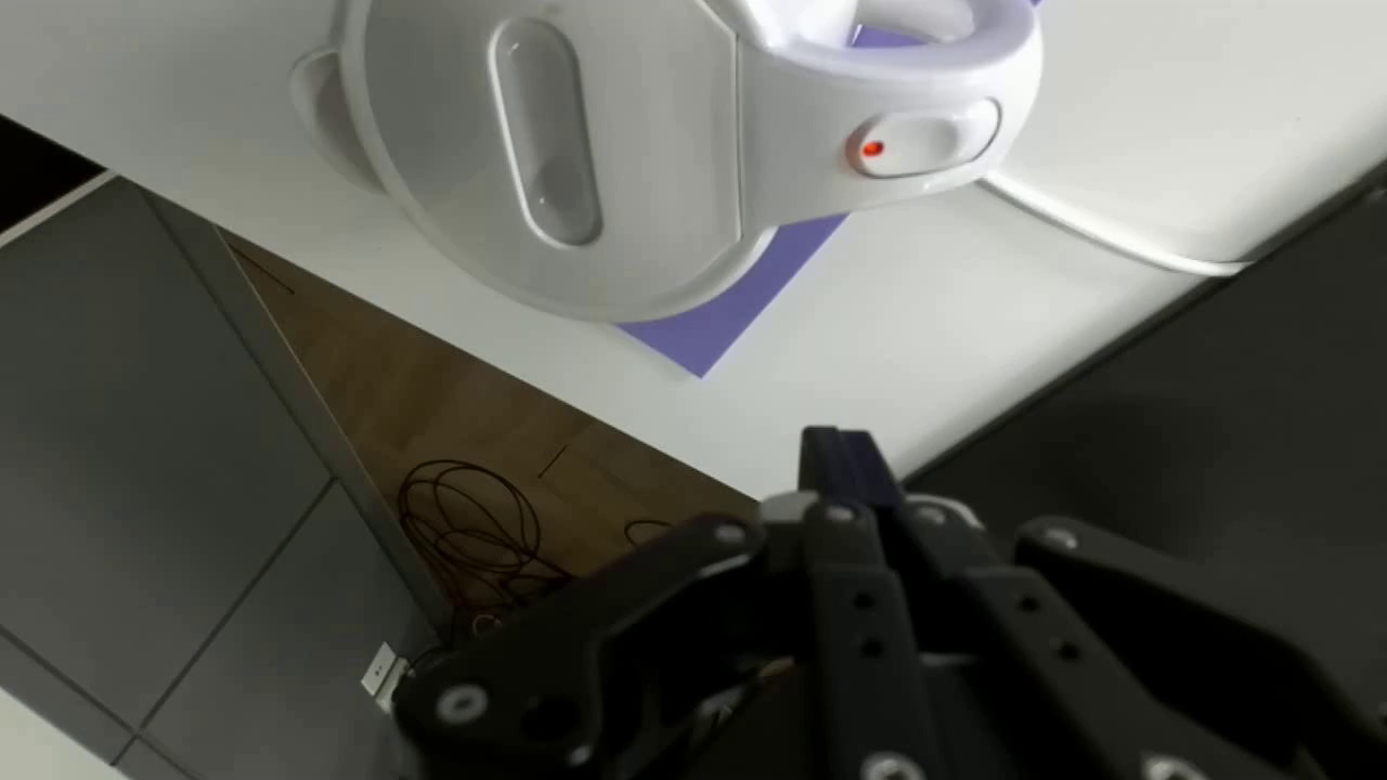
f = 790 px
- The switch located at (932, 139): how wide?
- approximately 0.6 in
